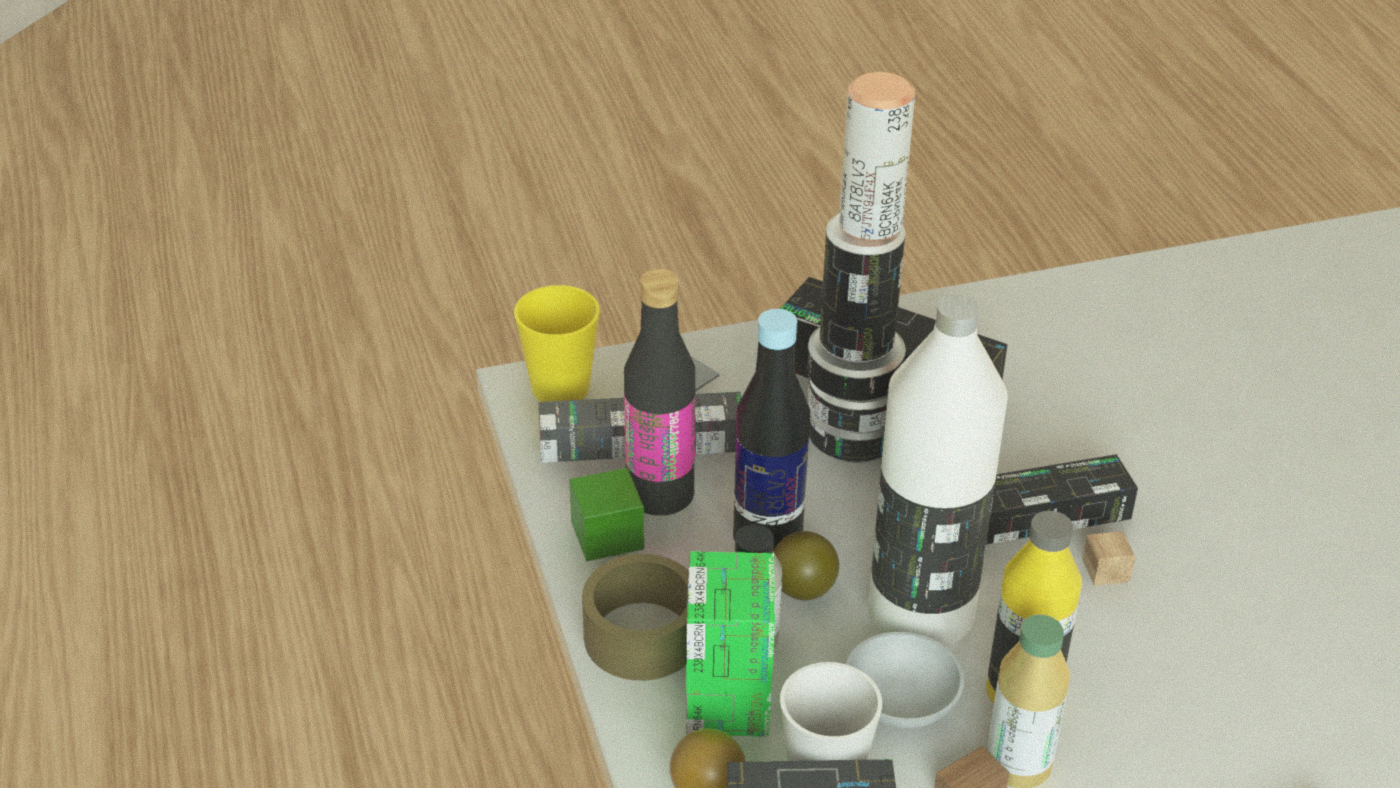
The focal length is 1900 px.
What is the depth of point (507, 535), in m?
2.978
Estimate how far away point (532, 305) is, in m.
1.749
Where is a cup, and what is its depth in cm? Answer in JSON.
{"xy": [558, 340], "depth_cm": 169.7}
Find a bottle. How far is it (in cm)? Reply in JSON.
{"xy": [772, 435], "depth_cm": 152.0}
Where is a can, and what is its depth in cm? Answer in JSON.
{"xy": [876, 156], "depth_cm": 151.6}
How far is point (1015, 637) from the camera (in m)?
1.428
